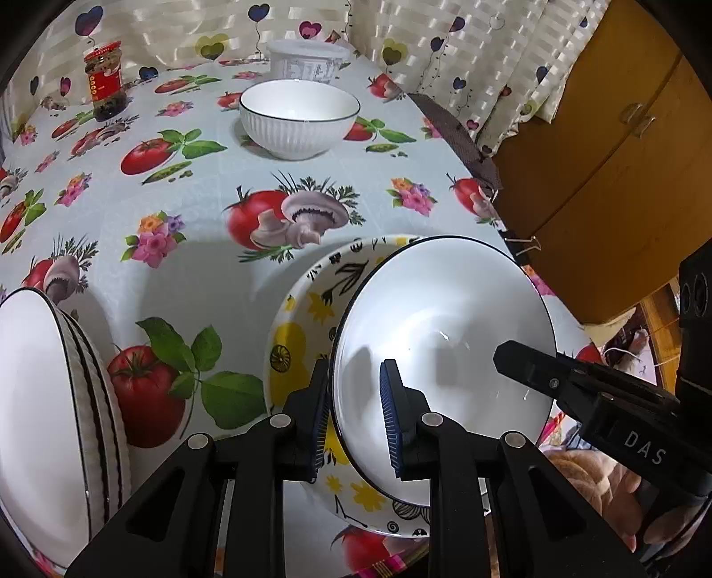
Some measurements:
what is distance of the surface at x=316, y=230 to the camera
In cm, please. 21.6
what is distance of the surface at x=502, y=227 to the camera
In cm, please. 29.4
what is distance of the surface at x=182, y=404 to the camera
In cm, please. 13.4
